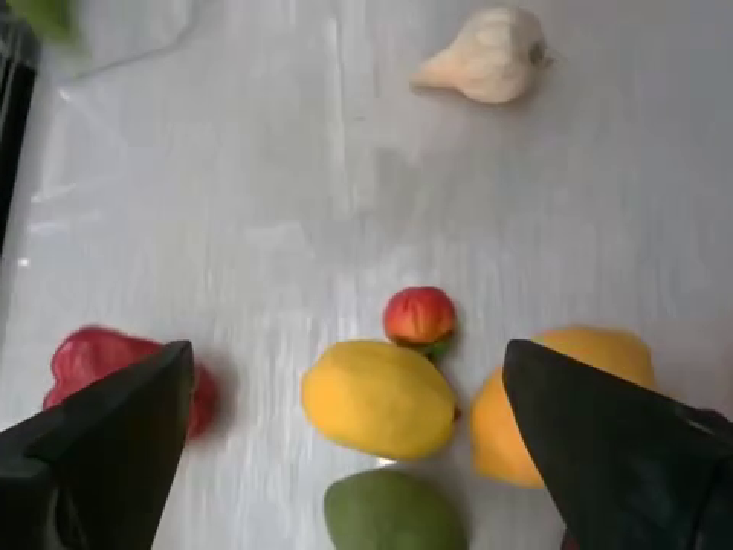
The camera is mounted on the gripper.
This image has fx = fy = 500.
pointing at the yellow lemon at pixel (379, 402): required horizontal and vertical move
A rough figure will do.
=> 2 centimeters right / 6 centimeters down
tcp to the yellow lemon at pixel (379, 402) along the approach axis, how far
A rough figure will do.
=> 8 centimeters
